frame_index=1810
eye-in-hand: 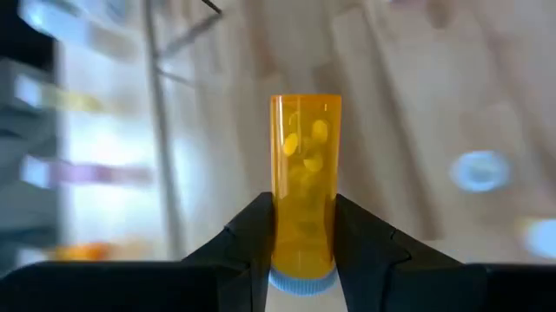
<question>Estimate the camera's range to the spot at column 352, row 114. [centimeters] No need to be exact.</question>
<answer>33cm</answer>
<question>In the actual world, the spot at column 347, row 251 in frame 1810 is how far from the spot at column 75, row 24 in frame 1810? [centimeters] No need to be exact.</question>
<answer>42cm</answer>
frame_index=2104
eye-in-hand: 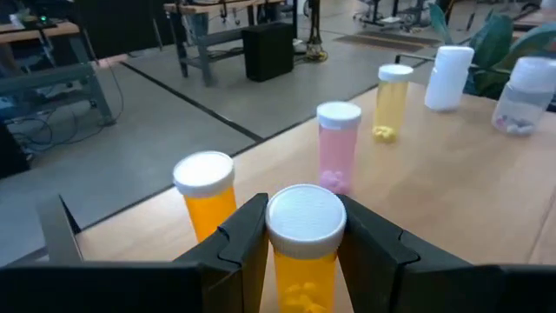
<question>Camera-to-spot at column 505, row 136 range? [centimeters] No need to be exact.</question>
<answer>25cm</answer>
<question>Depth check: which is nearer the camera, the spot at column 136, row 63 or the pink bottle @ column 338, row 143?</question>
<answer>the pink bottle @ column 338, row 143</answer>
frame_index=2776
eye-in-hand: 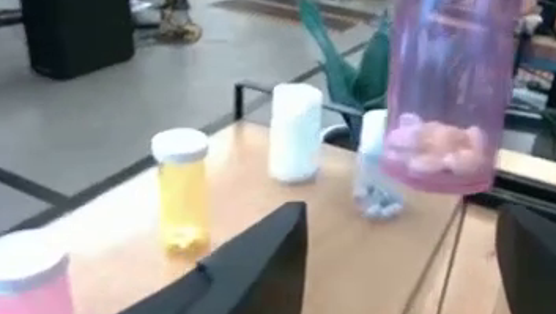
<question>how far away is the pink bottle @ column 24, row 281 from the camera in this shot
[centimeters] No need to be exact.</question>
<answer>18cm</answer>
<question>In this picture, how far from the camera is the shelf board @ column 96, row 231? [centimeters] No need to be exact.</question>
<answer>31cm</answer>
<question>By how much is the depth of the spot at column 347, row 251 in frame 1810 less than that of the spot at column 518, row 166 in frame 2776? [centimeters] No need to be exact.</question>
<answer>60cm</answer>
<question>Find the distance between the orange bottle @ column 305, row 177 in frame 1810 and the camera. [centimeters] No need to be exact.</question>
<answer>9cm</answer>
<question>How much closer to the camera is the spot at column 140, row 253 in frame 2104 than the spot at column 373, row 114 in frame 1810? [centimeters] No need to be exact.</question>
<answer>15cm</answer>
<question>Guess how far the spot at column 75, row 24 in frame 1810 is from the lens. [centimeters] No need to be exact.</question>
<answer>34cm</answer>
